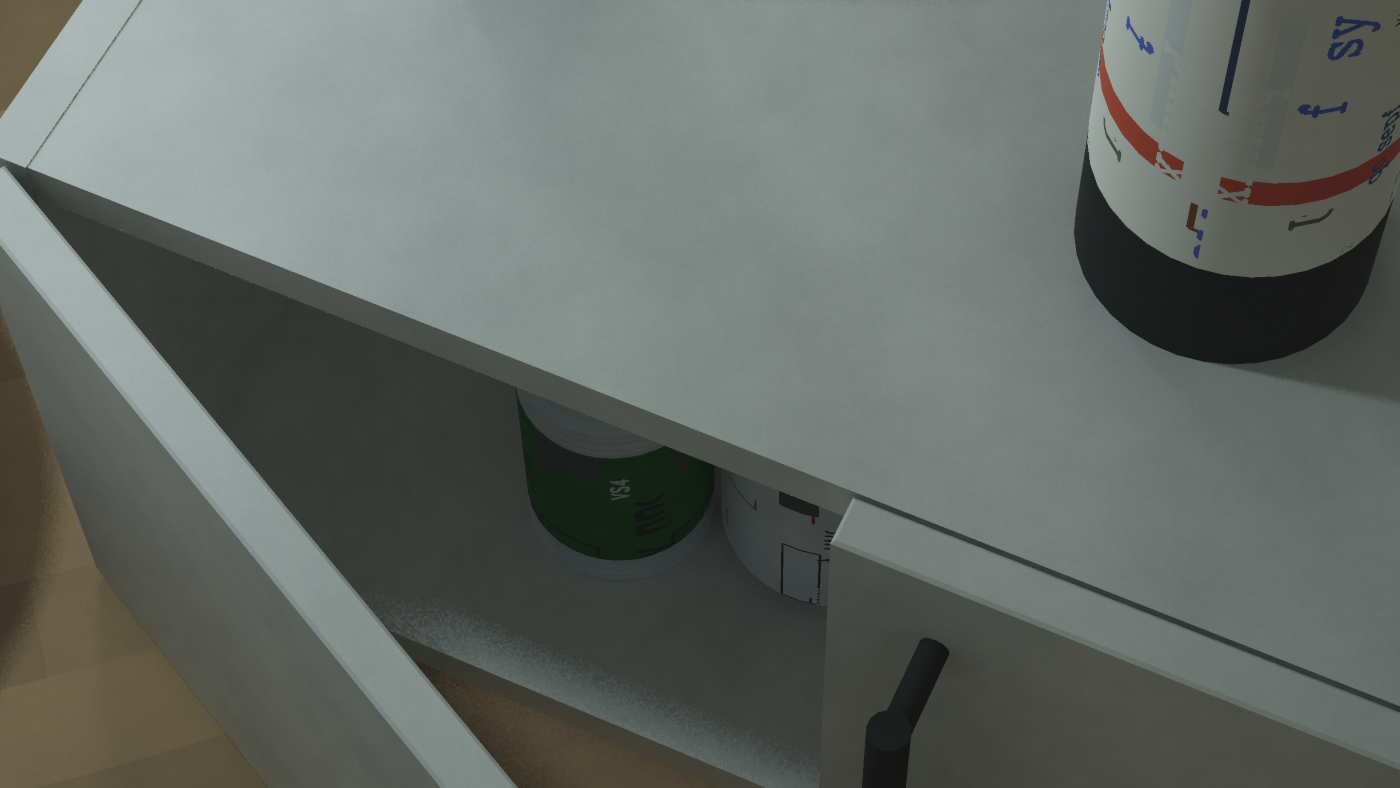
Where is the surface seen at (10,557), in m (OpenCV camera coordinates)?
(-0.217, 0.052, 1.026)

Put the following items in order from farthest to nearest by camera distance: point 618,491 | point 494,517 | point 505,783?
point 494,517
point 618,491
point 505,783

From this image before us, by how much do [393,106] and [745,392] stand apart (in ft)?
0.417

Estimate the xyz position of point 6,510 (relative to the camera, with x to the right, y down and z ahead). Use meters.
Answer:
(-0.220, 0.037, 1.035)

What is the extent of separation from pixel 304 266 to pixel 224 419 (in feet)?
0.710

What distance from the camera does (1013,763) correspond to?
842mm

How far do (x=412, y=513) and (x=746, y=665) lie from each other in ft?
0.383

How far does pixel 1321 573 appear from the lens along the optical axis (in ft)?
2.556

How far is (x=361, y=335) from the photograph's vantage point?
1.050 metres

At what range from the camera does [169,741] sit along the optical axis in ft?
3.257

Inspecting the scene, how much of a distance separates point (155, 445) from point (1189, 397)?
0.843 ft

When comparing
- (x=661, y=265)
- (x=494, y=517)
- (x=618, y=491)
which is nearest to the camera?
(x=661, y=265)

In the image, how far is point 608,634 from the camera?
994mm

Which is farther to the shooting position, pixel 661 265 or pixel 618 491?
pixel 618 491

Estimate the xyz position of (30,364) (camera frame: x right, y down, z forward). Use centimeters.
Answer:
(-18.5, -0.8, 90.2)

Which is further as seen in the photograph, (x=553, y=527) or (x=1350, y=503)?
(x=553, y=527)

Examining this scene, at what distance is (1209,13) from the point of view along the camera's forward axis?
27.51 inches

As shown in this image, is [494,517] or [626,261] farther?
[494,517]

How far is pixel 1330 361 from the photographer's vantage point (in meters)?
0.809

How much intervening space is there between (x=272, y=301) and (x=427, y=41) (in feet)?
0.658

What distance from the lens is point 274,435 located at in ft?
3.383

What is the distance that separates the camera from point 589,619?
0.996m
